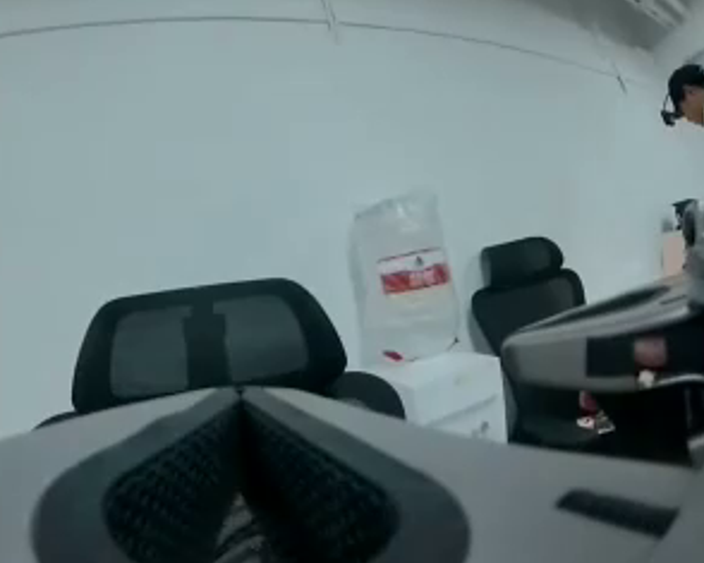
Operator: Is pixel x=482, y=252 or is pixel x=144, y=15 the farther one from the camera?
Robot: Pixel x=482, y=252.
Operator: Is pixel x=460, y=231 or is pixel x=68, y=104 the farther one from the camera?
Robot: Pixel x=460, y=231.
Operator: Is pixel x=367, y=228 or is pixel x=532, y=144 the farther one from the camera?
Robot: Pixel x=532, y=144.
